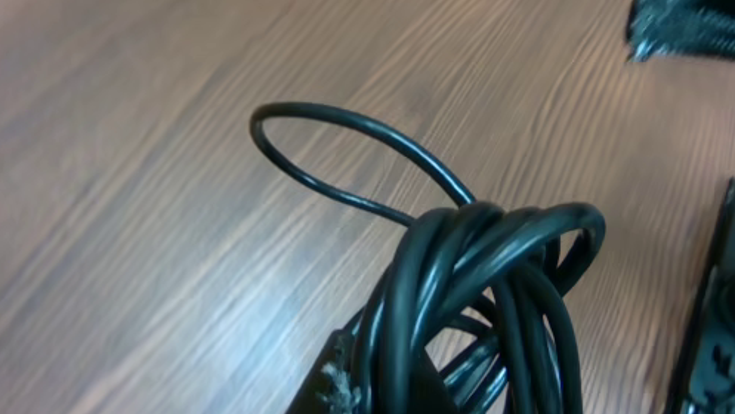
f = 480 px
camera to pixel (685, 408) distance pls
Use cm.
36.0cm.

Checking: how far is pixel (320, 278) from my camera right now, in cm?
38.9cm.

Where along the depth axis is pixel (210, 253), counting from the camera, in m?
0.387m.

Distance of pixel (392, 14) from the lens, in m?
0.518m.

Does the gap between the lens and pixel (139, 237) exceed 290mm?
Yes.

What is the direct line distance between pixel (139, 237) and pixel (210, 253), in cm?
5.7cm.

